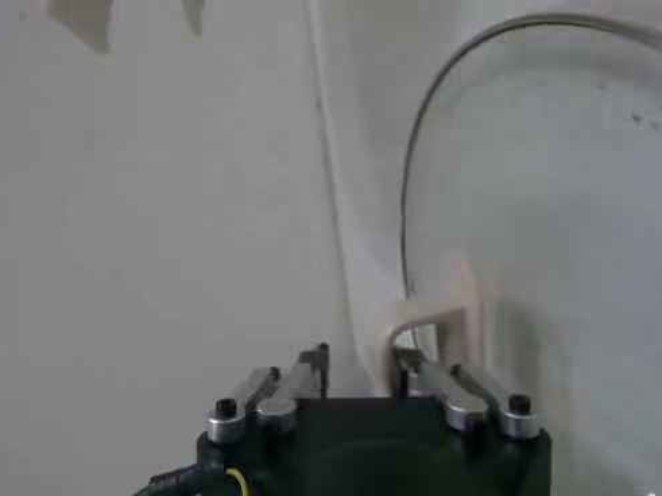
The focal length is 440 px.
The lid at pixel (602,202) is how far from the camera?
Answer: 6.0 inches
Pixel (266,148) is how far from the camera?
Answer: 22.6 inches
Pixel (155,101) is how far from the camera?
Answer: 21.1 inches
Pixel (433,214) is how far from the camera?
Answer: 11.3 inches
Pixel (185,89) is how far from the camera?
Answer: 21.2 inches
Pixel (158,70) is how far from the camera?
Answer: 20.8 inches
